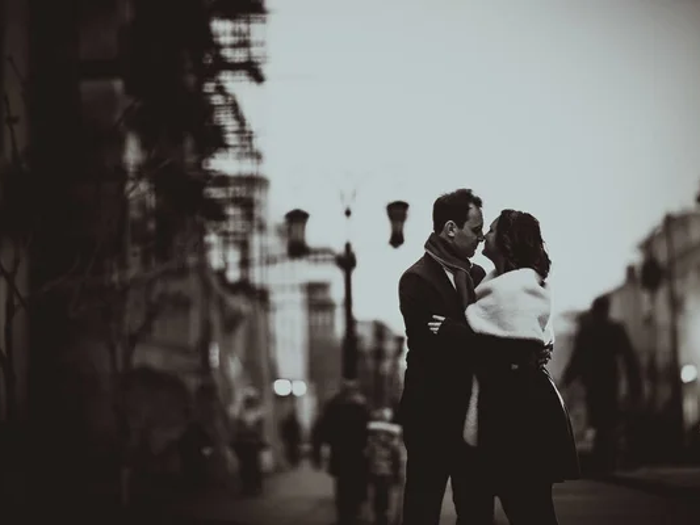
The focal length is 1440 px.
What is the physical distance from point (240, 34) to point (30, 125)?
24.5 ft

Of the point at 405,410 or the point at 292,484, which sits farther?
the point at 292,484

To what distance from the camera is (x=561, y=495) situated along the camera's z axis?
14711mm

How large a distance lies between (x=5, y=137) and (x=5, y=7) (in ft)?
7.89

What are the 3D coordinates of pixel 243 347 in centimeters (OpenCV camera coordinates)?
(-532, 423, 7207)

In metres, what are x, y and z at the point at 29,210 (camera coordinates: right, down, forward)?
(-4.50, -0.73, 20.20)

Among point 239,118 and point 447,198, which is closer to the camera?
point 447,198

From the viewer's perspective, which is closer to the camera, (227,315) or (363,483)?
(363,483)

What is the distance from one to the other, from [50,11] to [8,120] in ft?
45.5

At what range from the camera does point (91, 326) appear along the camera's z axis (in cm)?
2697

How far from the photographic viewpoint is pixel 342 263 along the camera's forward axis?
24.7m

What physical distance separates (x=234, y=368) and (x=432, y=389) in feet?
166

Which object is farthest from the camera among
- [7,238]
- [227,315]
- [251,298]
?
[227,315]

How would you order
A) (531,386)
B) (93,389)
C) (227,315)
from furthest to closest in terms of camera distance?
(227,315) > (93,389) > (531,386)

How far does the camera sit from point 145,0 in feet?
101

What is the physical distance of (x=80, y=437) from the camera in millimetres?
26263

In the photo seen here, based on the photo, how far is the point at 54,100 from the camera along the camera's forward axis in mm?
26242

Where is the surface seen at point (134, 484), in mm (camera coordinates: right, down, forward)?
(-3674, 3798, 24588)

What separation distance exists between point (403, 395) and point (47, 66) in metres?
21.4

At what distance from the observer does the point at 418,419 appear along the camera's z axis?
254 inches

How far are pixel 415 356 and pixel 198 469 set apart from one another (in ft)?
71.7

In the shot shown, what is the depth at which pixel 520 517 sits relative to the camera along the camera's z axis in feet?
20.5

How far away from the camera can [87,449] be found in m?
26.0
